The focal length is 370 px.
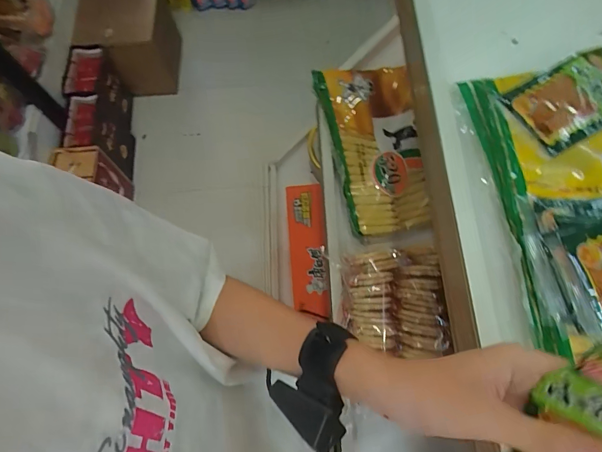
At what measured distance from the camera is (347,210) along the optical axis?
0.714m

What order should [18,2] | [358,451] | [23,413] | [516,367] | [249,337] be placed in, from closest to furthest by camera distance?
1. [23,413]
2. [516,367]
3. [249,337]
4. [358,451]
5. [18,2]

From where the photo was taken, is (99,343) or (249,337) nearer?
(99,343)

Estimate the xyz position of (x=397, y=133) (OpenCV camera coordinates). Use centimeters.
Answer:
(19.6, -18.4, 76.3)

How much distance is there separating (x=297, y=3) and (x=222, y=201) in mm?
1328

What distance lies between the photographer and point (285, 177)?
1.249m

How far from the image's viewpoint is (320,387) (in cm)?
30.2

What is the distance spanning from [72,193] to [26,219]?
41mm

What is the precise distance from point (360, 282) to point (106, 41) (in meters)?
2.078

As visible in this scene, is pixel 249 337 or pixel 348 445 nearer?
pixel 249 337

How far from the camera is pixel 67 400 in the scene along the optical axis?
19.9 centimetres

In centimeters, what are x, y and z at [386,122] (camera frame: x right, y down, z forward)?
(17.5, -20.8, 77.0)

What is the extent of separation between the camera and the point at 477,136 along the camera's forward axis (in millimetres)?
432

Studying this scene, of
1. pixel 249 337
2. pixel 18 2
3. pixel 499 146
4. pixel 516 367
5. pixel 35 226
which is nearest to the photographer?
pixel 35 226

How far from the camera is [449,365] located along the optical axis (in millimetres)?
257

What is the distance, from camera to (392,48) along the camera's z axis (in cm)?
89.1

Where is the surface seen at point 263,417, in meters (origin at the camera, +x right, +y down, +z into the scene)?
(-0.042, 0.217, 0.411)

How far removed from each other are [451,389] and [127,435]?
212 millimetres

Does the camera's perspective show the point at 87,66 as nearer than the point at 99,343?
No

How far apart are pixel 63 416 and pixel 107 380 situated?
3.4 centimetres

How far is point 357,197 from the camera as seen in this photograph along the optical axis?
0.718 m

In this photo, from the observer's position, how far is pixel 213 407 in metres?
0.351

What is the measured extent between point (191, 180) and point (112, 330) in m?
1.876
